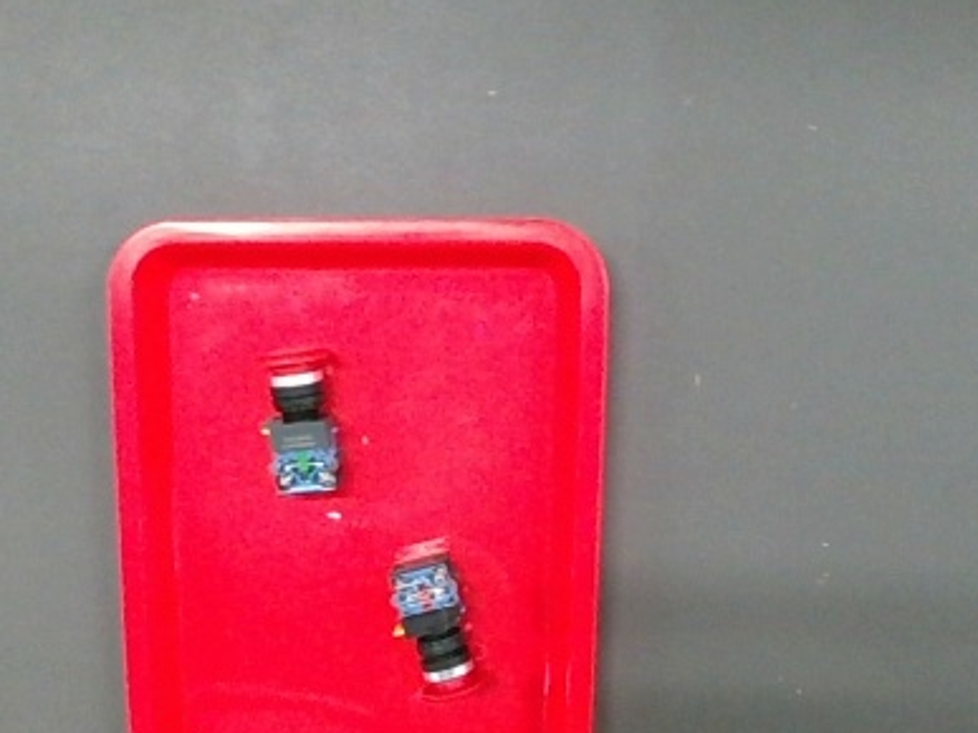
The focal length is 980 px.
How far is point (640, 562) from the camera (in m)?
0.55
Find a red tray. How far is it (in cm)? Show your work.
Location: (279, 696)
Edges: (120, 519), (600, 519)
Size in pixels = 600 - 120 = 480 px
Real size ≈ 27.0 cm
Distance = focal length * real size / size in pixels = 980 * 27.0 / 480 = 55.1 cm
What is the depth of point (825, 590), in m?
0.55
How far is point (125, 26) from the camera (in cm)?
53.0
